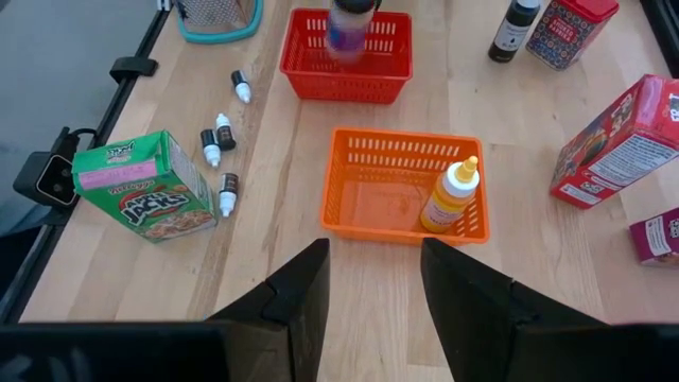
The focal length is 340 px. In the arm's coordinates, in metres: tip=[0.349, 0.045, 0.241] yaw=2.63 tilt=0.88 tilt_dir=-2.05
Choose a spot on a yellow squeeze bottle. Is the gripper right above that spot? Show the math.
Yellow squeeze bottle: pixel (451, 195)
Where the gripper would land: (361, 343)
Gap right in the image ~ 0.077 m
Gap up in the image ~ 0.105 m
Image right, in the arm's axes = (cos(yaw), sin(yaw)) = (cos(2.63), sin(2.63)) = (-0.872, 0.490)
Image up, in the arm's axes = (-sin(yaw), cos(yaw)) = (-0.490, -0.872)
Move = gap right * image right + gap up * image up = 0.077 * (-0.872, 0.490) + 0.105 * (-0.490, -0.872) = (-0.119, -0.054) m
New position = tip + move = (0.349, 0.045) + (-0.119, -0.054) = (0.230, -0.009) m
Distance to move = sqrt((-0.119)**2 + (-0.054)**2) = 0.131 m
Lined up (within 0.02 m)? 0.131 >= 0.02, so no
